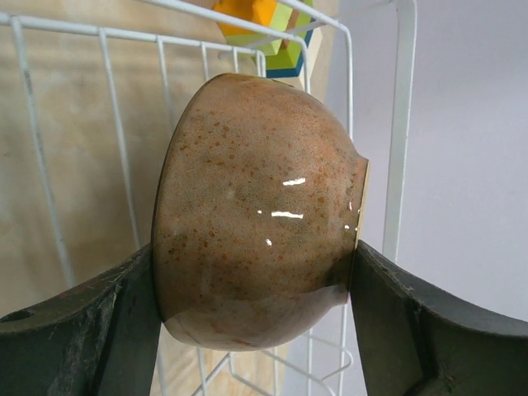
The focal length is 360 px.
depth reading for the rack located at (21, 22): 11.7 centimetres.
est. length of the brown bowl located at (258, 200): 10.1 centimetres.
the brown bowl located at (258, 200) breadth: 6.8 centimetres.
distance from camera to the brown bowl located at (258, 200): 11.3 centimetres.
